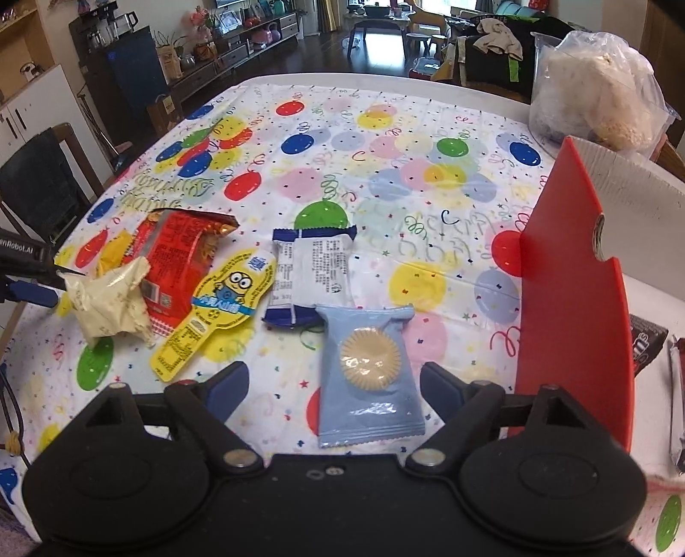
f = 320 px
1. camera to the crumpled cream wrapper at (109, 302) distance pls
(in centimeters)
17.8 cm
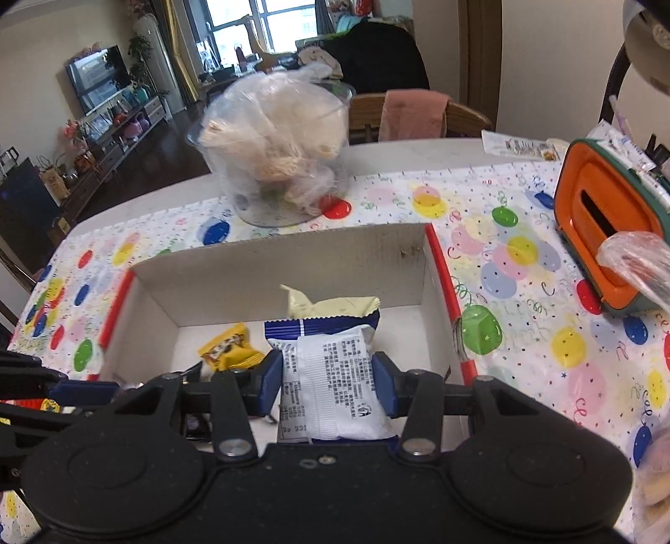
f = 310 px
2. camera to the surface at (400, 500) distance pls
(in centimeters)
4.3 cm
